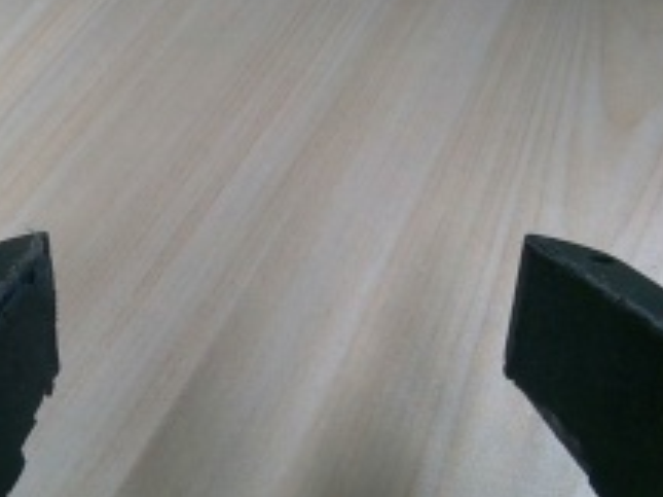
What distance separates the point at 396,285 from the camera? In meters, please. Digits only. 0.151
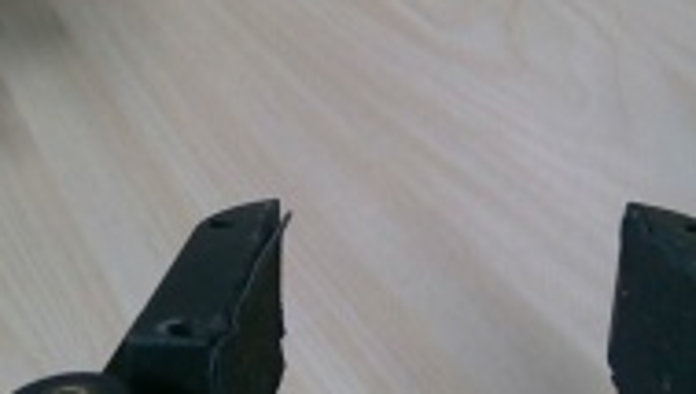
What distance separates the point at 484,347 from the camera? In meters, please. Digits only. 0.179
